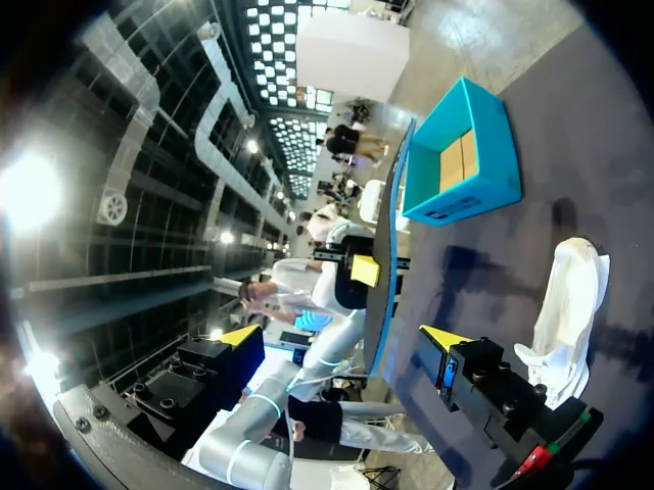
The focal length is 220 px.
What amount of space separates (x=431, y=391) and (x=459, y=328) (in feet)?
0.697

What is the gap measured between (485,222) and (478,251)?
76mm

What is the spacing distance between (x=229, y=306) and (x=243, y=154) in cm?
521.8

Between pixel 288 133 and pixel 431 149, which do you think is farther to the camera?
pixel 288 133

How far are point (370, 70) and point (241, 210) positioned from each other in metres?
6.058

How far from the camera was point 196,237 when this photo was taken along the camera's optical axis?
16.844 ft

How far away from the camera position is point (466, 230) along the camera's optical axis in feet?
1.689

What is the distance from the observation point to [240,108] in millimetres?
4980

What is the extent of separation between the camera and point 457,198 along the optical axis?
42.0 centimetres

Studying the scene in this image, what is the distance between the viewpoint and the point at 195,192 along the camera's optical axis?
463.8 centimetres

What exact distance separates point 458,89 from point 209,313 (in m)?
7.504

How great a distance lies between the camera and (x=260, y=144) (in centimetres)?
676.0

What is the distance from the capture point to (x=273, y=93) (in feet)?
17.969

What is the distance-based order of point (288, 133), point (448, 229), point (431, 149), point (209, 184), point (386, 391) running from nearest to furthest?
point (448, 229)
point (431, 149)
point (386, 391)
point (209, 184)
point (288, 133)

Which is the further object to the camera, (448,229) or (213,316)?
(213,316)

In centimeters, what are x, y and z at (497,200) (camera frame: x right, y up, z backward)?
(33.3, 10.8, -36.5)

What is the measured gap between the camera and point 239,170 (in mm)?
6175

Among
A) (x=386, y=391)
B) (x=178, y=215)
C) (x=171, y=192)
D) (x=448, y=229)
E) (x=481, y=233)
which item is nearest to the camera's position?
(x=481, y=233)

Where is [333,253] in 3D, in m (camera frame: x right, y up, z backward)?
(-0.011, -0.004, -0.293)

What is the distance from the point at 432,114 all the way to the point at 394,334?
83.7cm

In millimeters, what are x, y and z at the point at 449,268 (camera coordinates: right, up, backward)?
(315, -53, -574)

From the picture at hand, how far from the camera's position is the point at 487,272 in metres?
0.408

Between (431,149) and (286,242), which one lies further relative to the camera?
(286,242)
